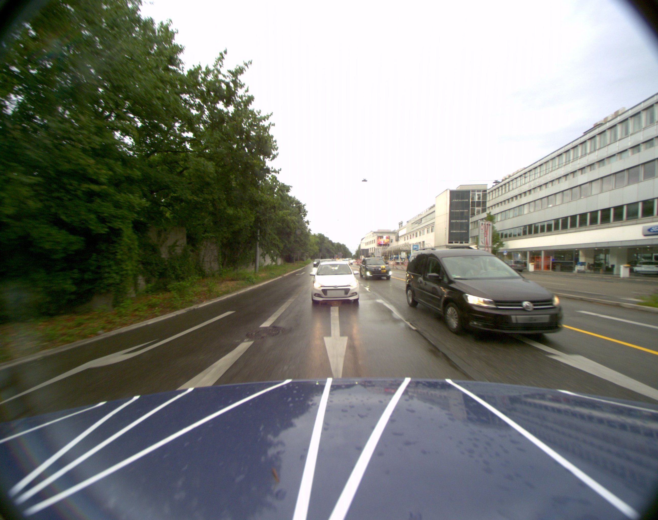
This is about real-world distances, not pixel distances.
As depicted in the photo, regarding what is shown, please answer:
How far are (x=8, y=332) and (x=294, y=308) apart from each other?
6899mm

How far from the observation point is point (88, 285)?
22.5ft

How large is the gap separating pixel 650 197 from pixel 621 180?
24.2ft

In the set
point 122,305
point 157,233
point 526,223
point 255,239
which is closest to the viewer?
point 122,305

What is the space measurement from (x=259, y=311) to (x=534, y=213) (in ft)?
145

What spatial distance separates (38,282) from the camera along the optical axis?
5.50 m

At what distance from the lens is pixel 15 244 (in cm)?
510

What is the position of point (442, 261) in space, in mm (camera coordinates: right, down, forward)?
(2823, -25, 5799)

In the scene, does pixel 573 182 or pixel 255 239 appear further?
pixel 573 182

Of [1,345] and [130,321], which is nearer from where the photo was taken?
[1,345]

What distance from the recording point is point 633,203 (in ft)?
72.9

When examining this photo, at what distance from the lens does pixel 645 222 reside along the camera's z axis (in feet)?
69.3

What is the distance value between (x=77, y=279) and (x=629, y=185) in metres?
40.6

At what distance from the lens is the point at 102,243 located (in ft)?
21.8

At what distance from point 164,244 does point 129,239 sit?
4.15 m

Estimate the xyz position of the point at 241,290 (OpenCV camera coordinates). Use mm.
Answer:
(-4897, 1520, 12669)

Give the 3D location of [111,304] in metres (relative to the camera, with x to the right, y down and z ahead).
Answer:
(-6.57, 1.27, 6.94)

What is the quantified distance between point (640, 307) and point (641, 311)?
12.2 inches

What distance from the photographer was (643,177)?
24510 millimetres

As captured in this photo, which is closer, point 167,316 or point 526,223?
point 167,316

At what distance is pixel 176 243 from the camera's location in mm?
11524

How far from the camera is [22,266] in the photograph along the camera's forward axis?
5706 millimetres

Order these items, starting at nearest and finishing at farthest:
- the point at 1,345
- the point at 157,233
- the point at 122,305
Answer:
the point at 1,345, the point at 122,305, the point at 157,233
